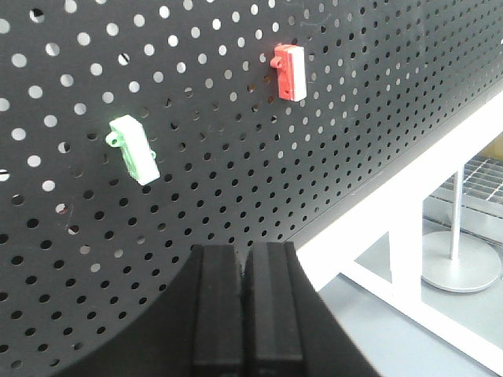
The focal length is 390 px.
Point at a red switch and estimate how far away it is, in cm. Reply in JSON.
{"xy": [288, 72], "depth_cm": 27.5}
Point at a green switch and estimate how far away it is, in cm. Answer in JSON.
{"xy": [133, 149], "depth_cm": 21.7}
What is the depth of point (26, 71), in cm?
19.2
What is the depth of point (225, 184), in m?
0.288
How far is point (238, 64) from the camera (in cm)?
26.6
